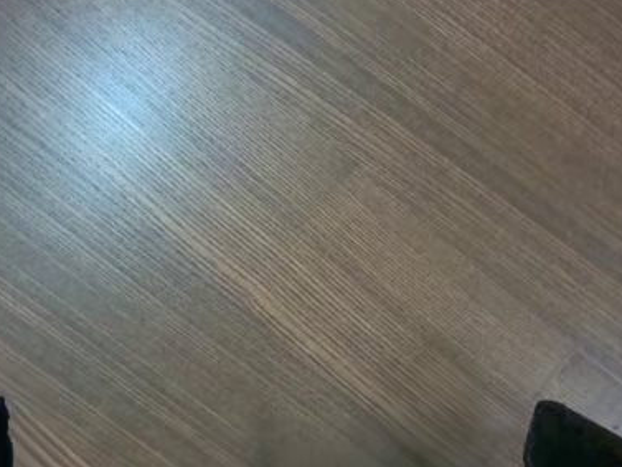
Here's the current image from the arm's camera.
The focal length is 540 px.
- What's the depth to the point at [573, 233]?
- 320 mm
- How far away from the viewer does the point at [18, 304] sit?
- 282 mm
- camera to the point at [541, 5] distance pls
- 326 mm
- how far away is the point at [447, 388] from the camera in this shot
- 306 mm
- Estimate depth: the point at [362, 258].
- 305 mm
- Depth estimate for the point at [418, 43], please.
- 317 mm
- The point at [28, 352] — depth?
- 281 mm
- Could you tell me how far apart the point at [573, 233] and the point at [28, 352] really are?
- 315 mm
